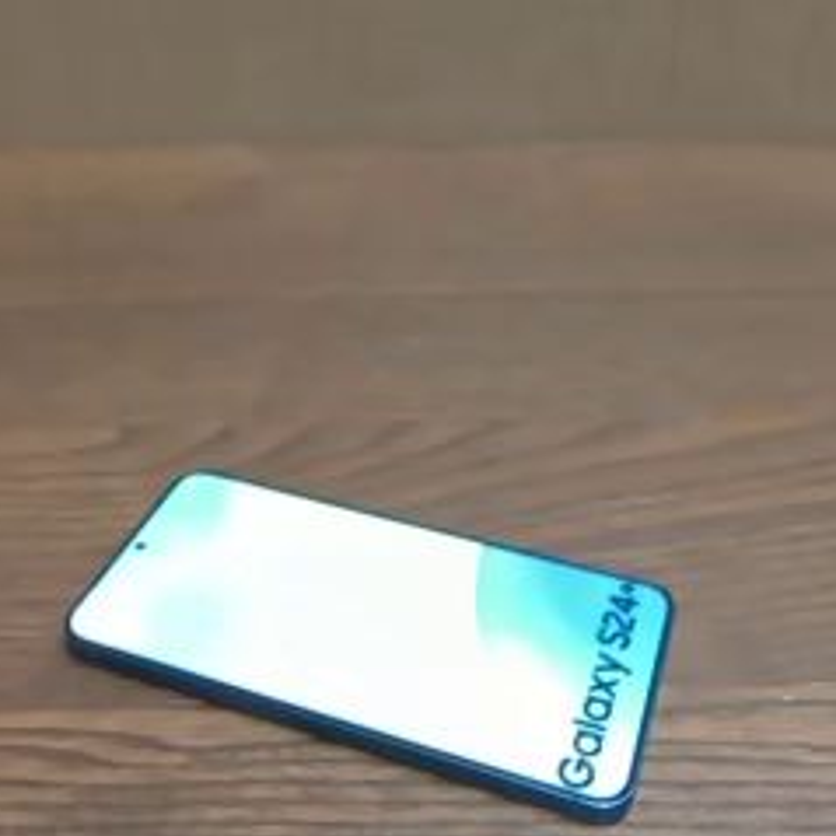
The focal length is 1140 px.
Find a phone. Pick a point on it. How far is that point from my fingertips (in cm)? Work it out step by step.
Where the fingertips would meet: at (412, 694), depth ≈ 9.5 cm
Phone: at (463, 655), depth ≈ 30.2 cm
Forward = object depth − fingertip depth = 30.2 − 9.5 = 20.7 cm
Right of the fingertips ≈ 1.1 cm
Down from the fingertips ≈ 6.3 cm
Distance = √(forward² + right² + down²) = √(20.7² + 1.1² + 6.3²) = 21.7 cm
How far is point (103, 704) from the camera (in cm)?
29.7
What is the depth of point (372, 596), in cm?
32.0
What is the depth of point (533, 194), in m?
0.567
